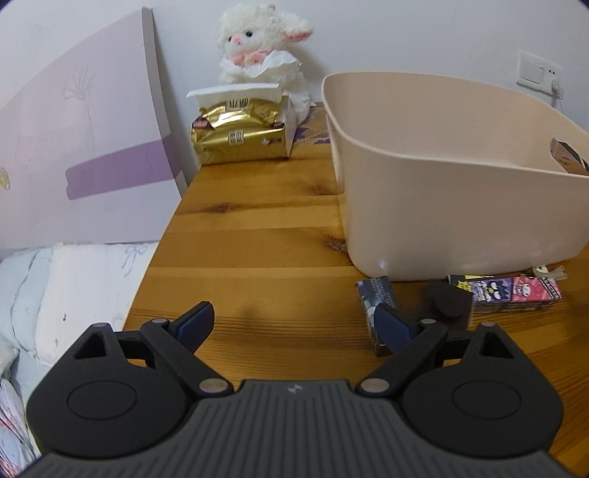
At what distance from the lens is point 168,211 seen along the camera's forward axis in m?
0.600

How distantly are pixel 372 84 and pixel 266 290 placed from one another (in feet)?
0.793

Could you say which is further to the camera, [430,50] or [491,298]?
[430,50]

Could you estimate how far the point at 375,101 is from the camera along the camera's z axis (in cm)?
27.4

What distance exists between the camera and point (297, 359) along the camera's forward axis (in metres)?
0.178

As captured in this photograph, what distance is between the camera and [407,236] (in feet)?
0.523

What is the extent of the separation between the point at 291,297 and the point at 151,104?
477 millimetres

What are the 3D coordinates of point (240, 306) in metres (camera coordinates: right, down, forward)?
(-0.044, 0.053, 0.214)

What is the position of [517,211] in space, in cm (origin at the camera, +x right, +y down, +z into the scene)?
(13.8, -1.8, 13.0)

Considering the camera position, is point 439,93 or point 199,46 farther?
point 199,46

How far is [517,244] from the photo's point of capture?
0.156 m

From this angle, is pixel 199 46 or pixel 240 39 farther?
pixel 199 46

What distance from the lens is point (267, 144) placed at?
13.75 inches

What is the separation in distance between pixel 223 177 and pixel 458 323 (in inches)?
12.51

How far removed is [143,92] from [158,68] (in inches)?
2.55

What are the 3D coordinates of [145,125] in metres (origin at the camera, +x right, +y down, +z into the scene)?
(-0.305, -0.234, 0.466)

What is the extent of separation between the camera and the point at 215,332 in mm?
199

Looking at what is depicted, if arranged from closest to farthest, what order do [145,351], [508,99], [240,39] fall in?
[145,351]
[508,99]
[240,39]

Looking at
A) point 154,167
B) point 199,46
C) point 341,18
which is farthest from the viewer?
point 154,167

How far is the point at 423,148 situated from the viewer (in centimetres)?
31.2

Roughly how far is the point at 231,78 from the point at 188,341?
1.352 ft

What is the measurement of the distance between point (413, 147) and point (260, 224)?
213 mm

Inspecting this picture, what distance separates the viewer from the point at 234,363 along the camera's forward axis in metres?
0.180
